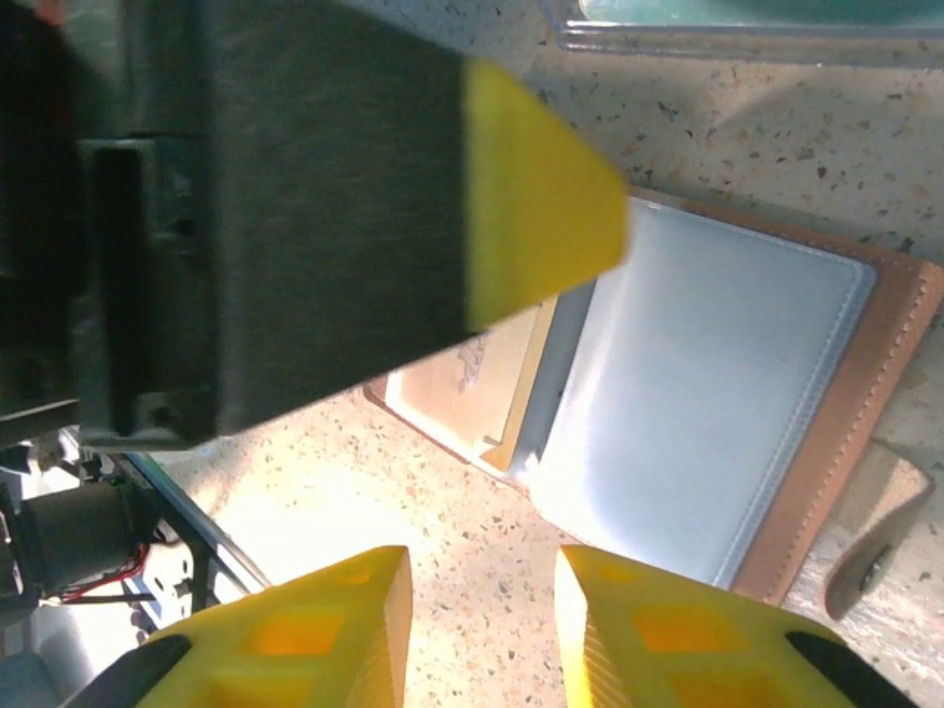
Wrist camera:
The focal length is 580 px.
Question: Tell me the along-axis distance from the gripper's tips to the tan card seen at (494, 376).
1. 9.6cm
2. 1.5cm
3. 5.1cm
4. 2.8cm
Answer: 1

